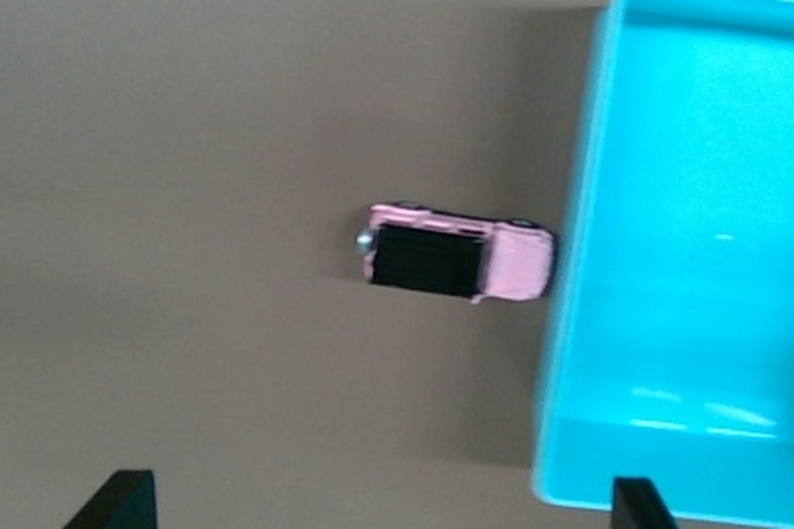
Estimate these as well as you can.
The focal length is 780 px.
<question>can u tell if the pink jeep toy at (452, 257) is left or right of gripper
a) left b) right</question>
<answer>b) right</answer>
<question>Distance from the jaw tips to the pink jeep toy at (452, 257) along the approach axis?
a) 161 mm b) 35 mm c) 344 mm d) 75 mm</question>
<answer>c) 344 mm</answer>
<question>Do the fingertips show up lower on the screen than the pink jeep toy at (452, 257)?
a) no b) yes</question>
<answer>b) yes</answer>
